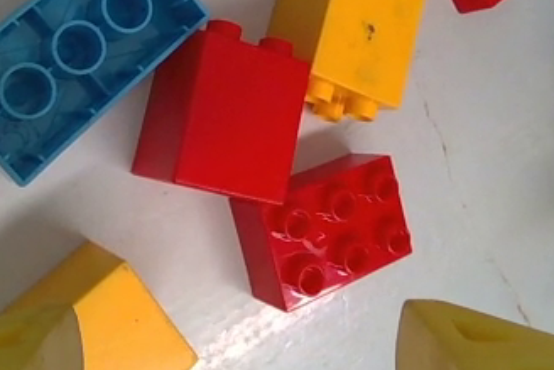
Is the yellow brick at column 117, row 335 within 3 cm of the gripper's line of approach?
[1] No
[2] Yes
[1] No
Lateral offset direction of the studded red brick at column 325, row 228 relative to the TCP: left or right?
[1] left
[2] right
[2] right
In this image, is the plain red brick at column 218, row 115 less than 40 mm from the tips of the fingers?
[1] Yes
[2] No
[2] No
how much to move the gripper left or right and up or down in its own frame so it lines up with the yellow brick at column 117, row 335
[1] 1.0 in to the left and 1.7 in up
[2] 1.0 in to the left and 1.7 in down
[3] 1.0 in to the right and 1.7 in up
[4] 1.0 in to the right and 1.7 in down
[2] 1.0 in to the left and 1.7 in down
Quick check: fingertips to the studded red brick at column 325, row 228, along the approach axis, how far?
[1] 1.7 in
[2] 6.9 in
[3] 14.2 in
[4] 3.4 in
[4] 3.4 in
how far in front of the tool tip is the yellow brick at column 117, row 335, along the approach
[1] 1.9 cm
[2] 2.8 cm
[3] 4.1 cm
[3] 4.1 cm
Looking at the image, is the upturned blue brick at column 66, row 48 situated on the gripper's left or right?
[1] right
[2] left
[2] left
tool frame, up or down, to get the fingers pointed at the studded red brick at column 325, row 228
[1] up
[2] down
[2] down
